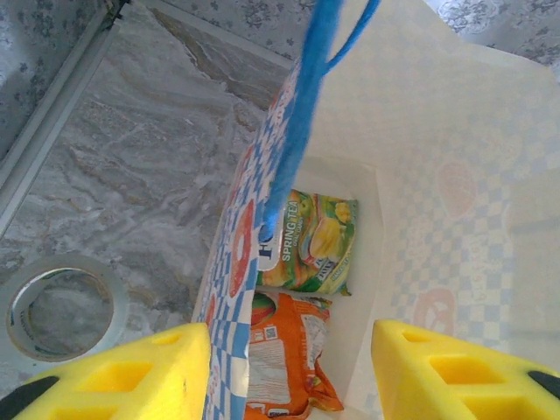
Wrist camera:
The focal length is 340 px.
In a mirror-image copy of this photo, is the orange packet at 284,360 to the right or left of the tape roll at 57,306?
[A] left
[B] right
[A]

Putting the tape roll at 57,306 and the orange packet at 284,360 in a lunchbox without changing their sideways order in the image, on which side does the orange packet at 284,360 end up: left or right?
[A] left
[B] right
[B]

